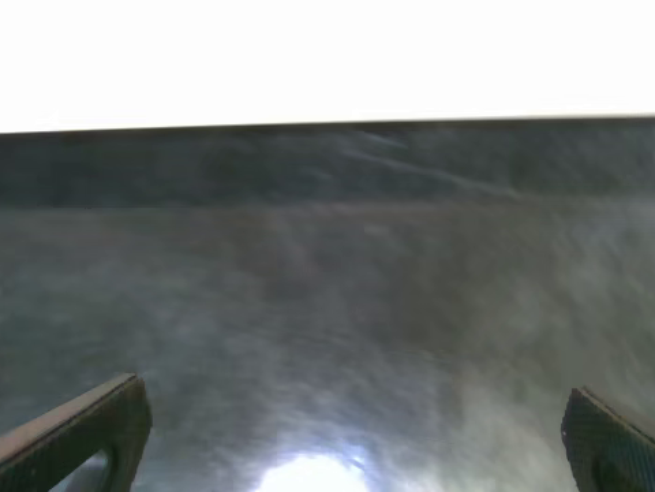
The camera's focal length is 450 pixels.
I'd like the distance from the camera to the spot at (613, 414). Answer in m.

0.079 meters

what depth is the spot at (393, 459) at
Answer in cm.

31.3 centimeters

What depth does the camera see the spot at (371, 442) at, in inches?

12.6 inches

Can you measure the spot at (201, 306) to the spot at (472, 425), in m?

0.229 meters

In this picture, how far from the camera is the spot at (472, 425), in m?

0.313 meters

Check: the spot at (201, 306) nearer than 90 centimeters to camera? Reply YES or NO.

YES

